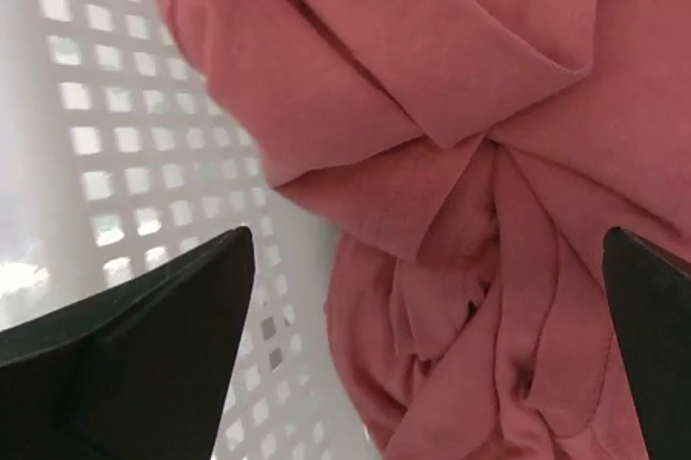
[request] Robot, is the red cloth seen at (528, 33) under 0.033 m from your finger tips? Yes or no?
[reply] no
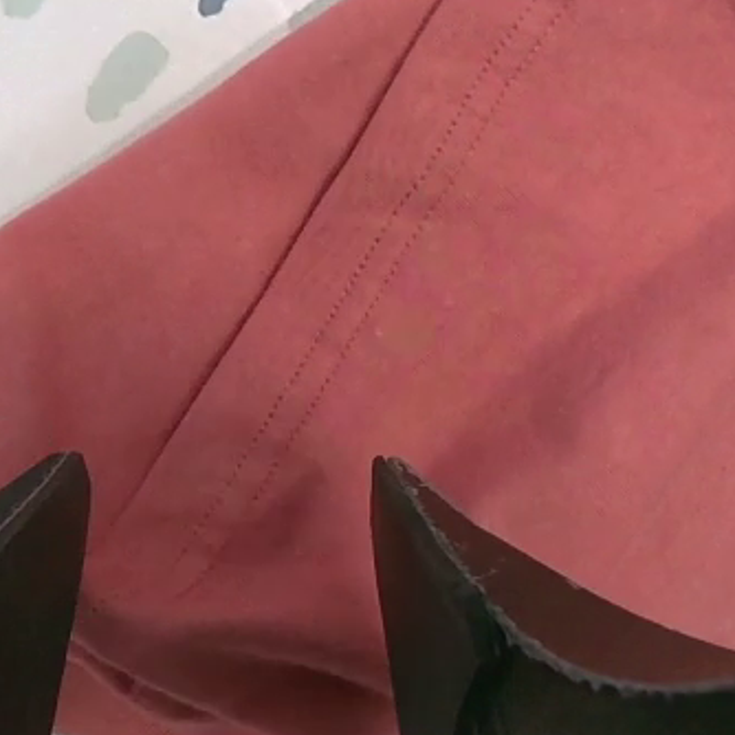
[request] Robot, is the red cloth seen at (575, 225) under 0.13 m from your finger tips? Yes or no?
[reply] yes
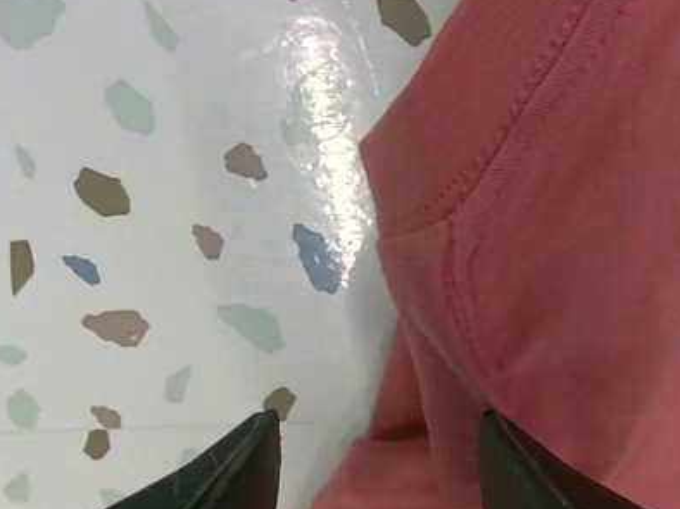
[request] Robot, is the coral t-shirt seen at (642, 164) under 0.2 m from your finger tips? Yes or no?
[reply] yes
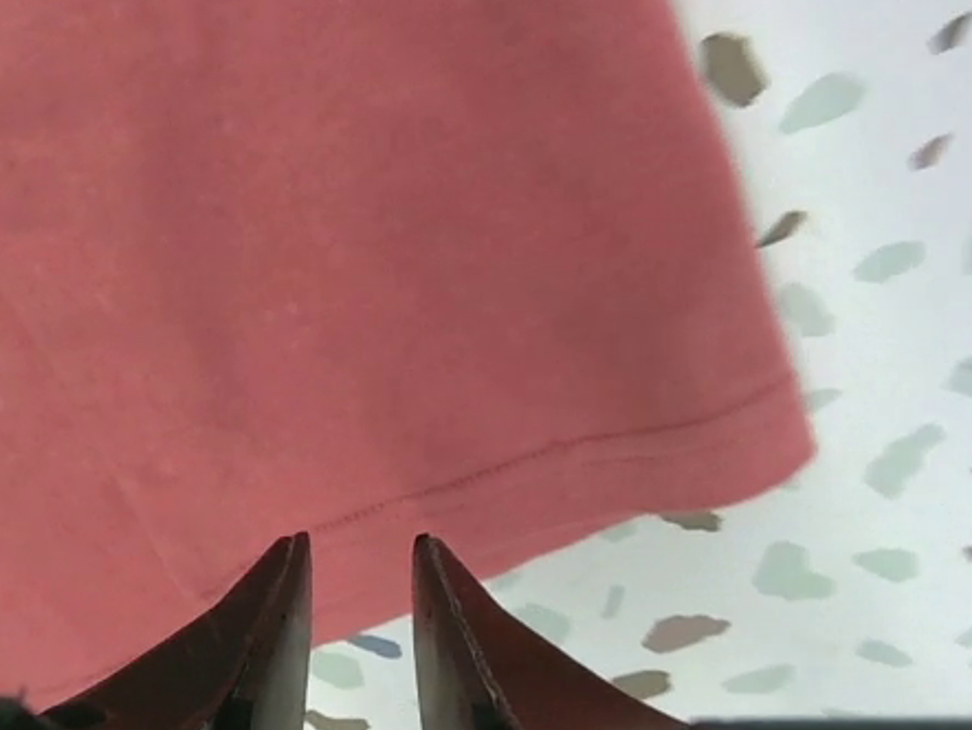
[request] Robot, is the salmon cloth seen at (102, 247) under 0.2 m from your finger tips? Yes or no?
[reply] yes
